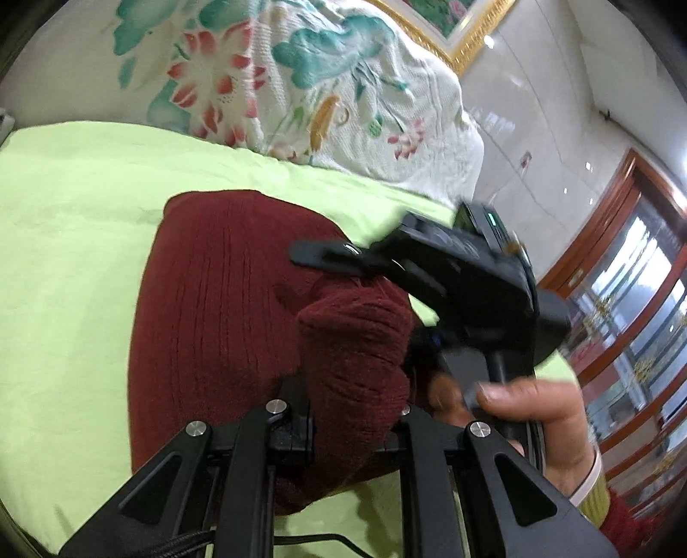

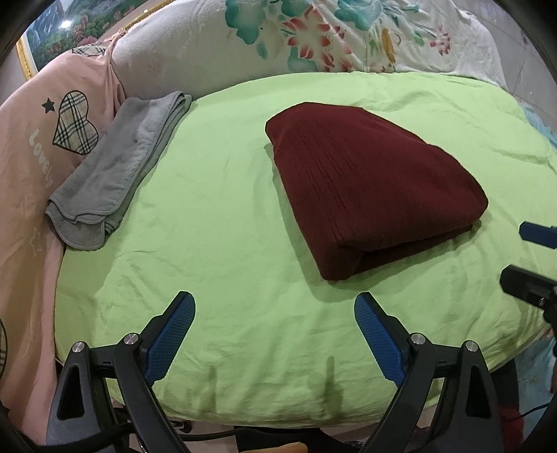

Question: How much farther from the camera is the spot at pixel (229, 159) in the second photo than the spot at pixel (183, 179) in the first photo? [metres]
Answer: 0.065 meters

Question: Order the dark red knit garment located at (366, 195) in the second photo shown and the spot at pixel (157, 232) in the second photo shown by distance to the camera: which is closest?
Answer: The dark red knit garment located at (366, 195) in the second photo shown

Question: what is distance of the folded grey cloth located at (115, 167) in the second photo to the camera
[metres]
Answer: 0.372 meters

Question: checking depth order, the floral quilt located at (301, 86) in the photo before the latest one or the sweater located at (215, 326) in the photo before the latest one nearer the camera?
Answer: The sweater

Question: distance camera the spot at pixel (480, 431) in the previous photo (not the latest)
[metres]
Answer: 0.061 meters

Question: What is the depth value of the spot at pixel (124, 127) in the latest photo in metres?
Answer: 0.460 meters

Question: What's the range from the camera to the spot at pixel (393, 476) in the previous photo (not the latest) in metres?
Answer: 0.173 meters

